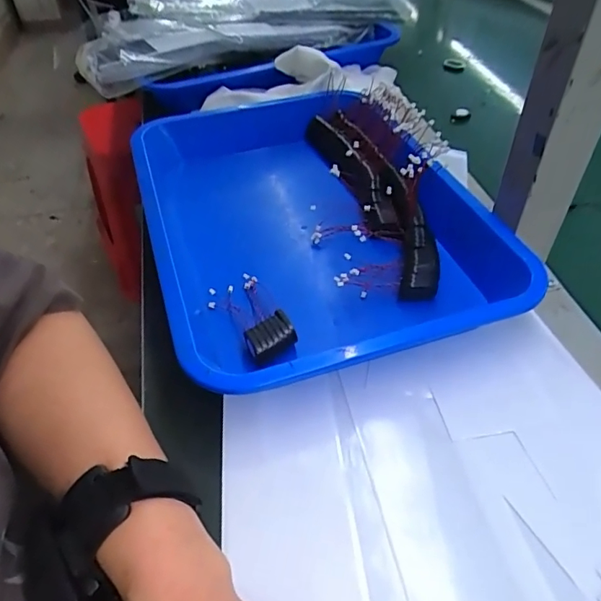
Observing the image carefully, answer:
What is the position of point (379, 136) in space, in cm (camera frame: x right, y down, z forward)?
(8.0, -16.5, 50.8)

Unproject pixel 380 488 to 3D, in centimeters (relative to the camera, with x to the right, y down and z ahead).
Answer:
(4.8, 11.3, 30.4)

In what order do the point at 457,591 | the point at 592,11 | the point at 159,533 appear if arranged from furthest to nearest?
1. the point at 592,11
2. the point at 457,591
3. the point at 159,533

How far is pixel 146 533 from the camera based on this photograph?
0.776 feet

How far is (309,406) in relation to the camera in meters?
0.342

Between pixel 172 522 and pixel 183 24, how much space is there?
22.48 inches

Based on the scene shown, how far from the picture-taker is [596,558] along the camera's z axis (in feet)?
0.889

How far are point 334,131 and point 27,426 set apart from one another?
1.355 feet

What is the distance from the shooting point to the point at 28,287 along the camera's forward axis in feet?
0.994

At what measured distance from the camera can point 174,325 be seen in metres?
0.340

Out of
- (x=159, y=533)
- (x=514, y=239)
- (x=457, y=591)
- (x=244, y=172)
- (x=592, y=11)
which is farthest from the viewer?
(x=244, y=172)

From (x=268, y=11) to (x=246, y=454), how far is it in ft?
1.910

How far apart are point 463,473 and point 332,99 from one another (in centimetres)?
42.0

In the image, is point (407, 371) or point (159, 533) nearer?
point (159, 533)

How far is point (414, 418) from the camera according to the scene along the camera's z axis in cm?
33.6

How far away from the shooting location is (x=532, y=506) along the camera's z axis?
0.957 ft

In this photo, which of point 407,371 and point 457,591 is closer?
point 457,591

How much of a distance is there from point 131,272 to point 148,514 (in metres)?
1.161

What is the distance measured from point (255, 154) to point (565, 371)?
38.8 cm

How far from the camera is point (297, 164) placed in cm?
55.6

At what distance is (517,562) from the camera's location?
273mm

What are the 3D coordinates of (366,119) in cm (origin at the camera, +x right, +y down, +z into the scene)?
(7.1, -19.5, 54.2)

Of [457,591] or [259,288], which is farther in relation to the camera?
[259,288]
